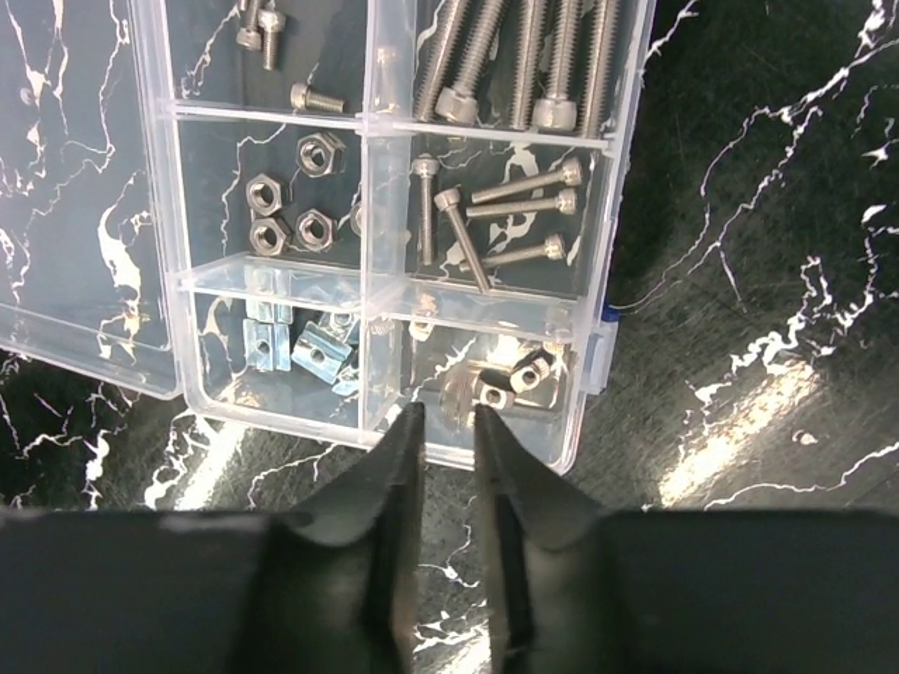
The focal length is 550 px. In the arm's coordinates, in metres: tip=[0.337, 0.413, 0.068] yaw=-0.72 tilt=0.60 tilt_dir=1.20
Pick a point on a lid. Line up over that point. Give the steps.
Lid: pixel (82, 301)
Going straight down, the gripper lands at: (485, 351)
Gap right in the image ~ -0.176 m
Gap up in the image ~ 0.012 m
Image right, in the arm's axes = (cos(yaw), sin(yaw)) = (cos(-0.72), sin(-0.72)) = (0.752, -0.659)
Image up, in the arm's axes = (-sin(yaw), cos(yaw)) = (0.659, 0.752)
Move = gap right * image right + gap up * image up = -0.176 * (0.752, -0.659) + 0.012 * (0.659, 0.752) = (-0.124, 0.125) m
Target = tip + move = (0.337, 0.413) + (-0.124, 0.125) = (0.213, 0.538) m
Distance to move = sqrt((-0.124)**2 + 0.125**2) = 0.176 m
Lined up already (within 0.02 m)? 0.176 >= 0.02, so no
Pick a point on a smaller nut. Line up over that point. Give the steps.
Smaller nut: pixel (313, 225)
Going straight down, the gripper lands at: (485, 351)
Gap right in the image ~ -0.062 m
Gap up in the image ~ 0.044 m
Image right, in the arm's axes = (cos(yaw), sin(yaw)) = (cos(-0.72), sin(-0.72)) = (0.752, -0.659)
Image up, in the arm's axes = (-sin(yaw), cos(yaw)) = (0.659, 0.752)
Move = gap right * image right + gap up * image up = -0.062 * (0.752, -0.659) + 0.044 * (0.659, 0.752) = (-0.018, 0.074) m
Target = tip + move = (0.337, 0.413) + (-0.018, 0.074) = (0.319, 0.487) m
Distance to move = sqrt((-0.018)**2 + 0.074**2) = 0.076 m
Lined up already (within 0.02 m)? 0.076 >= 0.02, so no
